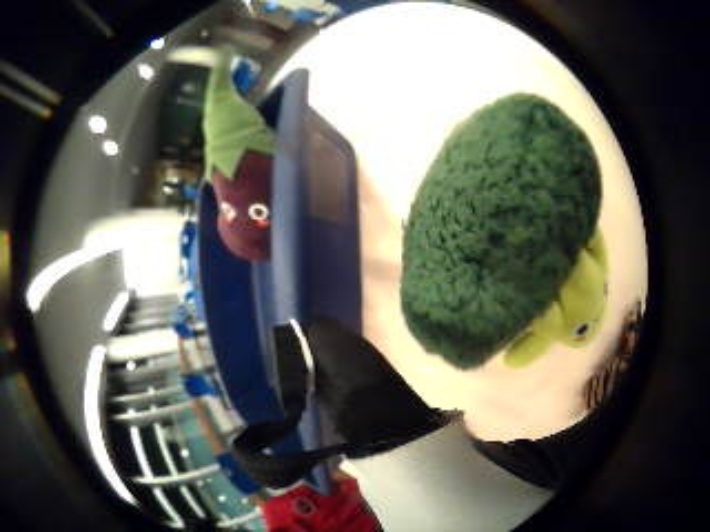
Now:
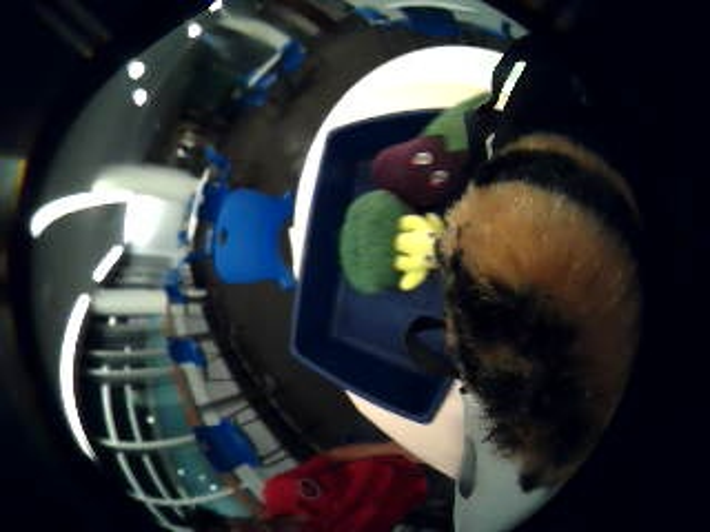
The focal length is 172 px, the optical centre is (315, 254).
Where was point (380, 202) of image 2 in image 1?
moved
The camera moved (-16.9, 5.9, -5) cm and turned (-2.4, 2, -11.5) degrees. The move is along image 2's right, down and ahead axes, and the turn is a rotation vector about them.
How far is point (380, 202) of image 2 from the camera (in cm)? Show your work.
Same point in image 1: it moved, so can't triangulate
Depth ≈ 20.5 cm
